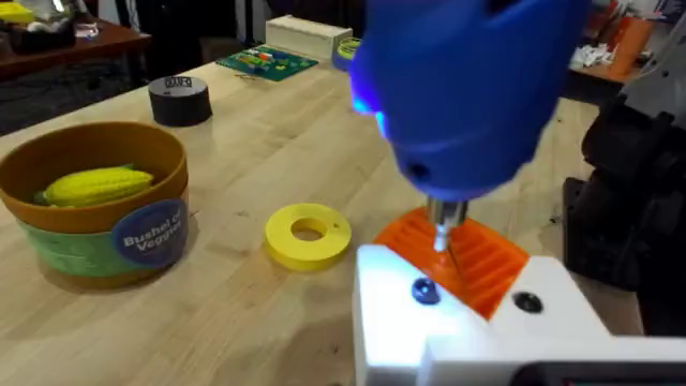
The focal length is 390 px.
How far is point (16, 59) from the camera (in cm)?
100.6
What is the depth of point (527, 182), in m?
0.551
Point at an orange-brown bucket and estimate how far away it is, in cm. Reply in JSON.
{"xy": [102, 229], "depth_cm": 28.7}
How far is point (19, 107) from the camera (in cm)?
247.5
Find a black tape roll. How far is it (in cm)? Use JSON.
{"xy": [179, 99], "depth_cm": 56.4}
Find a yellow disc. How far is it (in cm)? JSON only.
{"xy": [308, 235], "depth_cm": 41.6}
